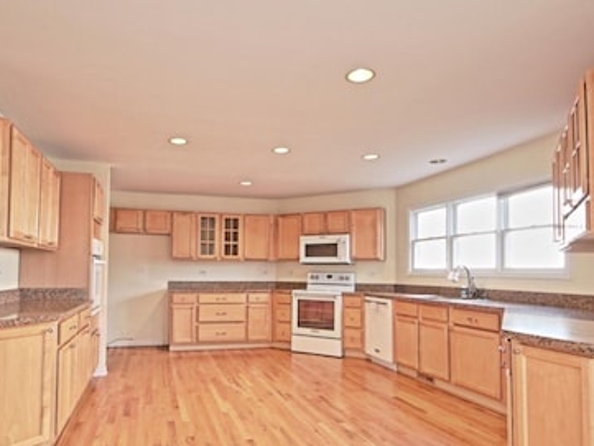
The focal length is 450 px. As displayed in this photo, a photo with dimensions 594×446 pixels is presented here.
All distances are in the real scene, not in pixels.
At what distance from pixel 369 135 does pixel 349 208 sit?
2664mm

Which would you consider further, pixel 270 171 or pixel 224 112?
pixel 270 171

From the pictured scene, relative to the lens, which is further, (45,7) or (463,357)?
(463,357)

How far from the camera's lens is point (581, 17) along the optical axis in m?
2.24

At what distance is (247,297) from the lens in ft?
21.1

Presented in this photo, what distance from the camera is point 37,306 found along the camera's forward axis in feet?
10.7

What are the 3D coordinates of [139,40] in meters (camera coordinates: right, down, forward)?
(-0.81, -0.92, 2.25)

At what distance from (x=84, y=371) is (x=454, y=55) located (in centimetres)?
358

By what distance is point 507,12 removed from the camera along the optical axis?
85.1 inches

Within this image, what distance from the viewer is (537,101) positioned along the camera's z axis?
3.24 m

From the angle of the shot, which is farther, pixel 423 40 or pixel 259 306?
pixel 259 306

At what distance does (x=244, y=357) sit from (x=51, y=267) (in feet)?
8.97

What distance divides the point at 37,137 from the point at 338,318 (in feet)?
13.5

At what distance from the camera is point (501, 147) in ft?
14.5

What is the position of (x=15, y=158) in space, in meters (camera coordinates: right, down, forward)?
(-1.79, -0.41, 2.70)

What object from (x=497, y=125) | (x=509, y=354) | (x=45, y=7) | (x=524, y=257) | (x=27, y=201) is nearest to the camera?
(x=45, y=7)

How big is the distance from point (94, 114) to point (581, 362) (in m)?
3.29

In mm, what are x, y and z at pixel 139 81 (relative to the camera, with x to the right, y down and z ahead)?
(-986, -870, 2724)

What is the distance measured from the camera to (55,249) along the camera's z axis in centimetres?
389

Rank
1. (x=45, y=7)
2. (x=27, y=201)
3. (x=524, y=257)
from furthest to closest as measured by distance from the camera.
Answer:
(x=524, y=257)
(x=27, y=201)
(x=45, y=7)

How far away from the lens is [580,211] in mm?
2344

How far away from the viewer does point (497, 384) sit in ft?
12.2

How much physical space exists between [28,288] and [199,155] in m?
2.06
